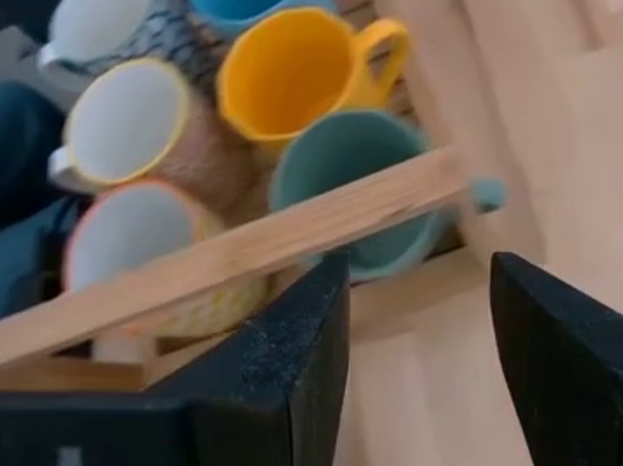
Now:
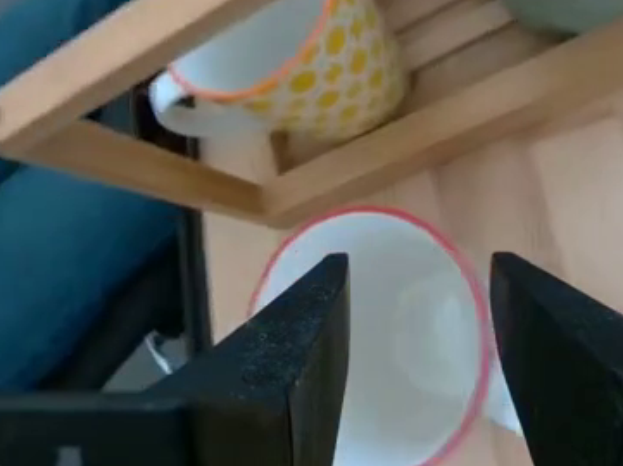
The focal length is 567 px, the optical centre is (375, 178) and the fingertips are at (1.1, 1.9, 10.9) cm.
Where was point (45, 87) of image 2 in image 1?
out of view
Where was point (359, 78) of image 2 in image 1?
[219, 305]
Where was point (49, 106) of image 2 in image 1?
out of view
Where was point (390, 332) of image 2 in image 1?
out of view
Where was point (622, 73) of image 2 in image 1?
[413, 302]
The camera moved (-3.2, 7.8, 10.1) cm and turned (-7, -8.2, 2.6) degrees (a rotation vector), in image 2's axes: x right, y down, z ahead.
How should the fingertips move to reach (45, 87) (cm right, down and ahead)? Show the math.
In image 1: out of view, so can't triangulate
Depth ≈ 16.8 cm
Right of the camera = (x - centre x) × depth / focal length = (45 - 375) × 16.8 / 567 = -9.8 cm
Down from the camera = (y - centre y) × depth / focal length = (87 - 178) × 16.8 / 567 = -2.7 cm
From the fingertips = (right, down, depth) - fingertips = (-9.8, -2.7, 16.8) - (1.1, 1.9, 10.9) = (-10.9, -4.6, 5.9) cm
Would closing now pinch that exact spot? no
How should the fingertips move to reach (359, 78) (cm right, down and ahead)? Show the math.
In image 1: (219, 305)
Lens distortion: small
Without the rotation = (219, 305) rotated by (7, 8.2, -2.6) degrees = (310, 236)
Shift in y = 236 - 78 = 158 px
Pixels from centre = 236 - 178 = 58 px
Depth = (focal length × move down - pixels from centre × move ahead) / shift = (567 × 7.8 - 58 × 10.1) / 158 = (4422.6 - 585.8) / 158 = 3836.8 / 158 = 24.3 cm
Right of the camera = (x - centre x) × depth / focal length = (359 - 375) × 24.3 / 567 = -0.7 cm
Down from the camera = (y - centre y) × depth / focal length = (78 - 178) × 24.3 / 567 = -4.3 cm
From the fingertips = (right, down, depth) - fingertips = (-0.7, -4.3, 24.3) - (1.1, 1.9, 10.9) = (-1.8, -6.2, 13.4) cm
Would closing now pinch that exact spot? no
